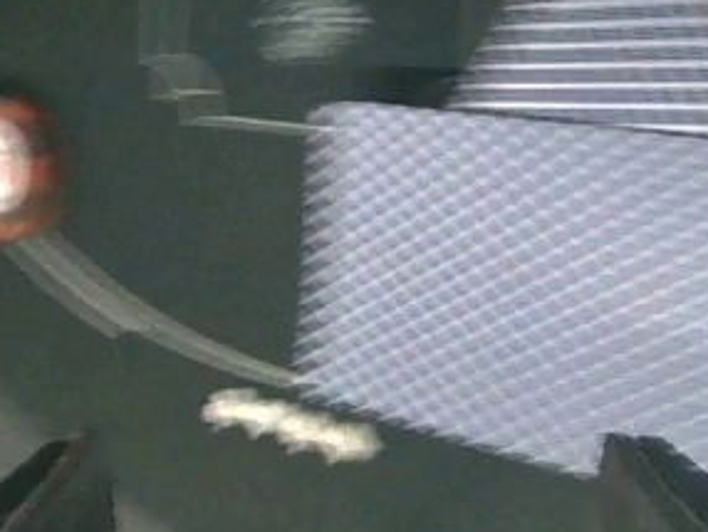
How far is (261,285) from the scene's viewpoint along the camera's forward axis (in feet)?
0.743

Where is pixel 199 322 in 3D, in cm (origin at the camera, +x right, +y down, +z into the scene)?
(-3.8, 1.3, 23.8)

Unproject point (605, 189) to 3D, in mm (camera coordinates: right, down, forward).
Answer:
(46, -14, 179)

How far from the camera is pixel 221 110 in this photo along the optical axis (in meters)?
0.226

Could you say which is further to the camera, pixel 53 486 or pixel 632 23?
pixel 632 23

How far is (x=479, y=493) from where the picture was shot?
0.675 feet

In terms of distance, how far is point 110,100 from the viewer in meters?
0.243

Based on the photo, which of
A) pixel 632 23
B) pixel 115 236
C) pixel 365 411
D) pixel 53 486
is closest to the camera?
pixel 53 486

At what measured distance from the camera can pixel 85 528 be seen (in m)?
0.098

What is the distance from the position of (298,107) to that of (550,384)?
3.15 inches

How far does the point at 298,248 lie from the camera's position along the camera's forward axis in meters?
0.219

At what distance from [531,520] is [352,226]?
0.070m

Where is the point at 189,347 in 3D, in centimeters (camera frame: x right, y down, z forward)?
(-4.1, 2.0, 24.1)

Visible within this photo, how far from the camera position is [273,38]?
21.5cm

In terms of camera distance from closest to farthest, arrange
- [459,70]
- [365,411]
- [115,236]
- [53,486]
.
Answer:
[53,486], [459,70], [365,411], [115,236]

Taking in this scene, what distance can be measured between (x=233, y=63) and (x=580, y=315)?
97 mm

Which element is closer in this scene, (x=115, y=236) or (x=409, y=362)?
(x=409, y=362)

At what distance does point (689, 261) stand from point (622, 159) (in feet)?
0.070

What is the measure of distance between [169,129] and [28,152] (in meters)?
0.044

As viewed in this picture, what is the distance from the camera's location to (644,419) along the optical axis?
0.591ft

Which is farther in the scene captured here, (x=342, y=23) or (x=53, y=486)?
(x=342, y=23)

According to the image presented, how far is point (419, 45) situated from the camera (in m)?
0.197

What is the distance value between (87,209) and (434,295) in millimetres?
103
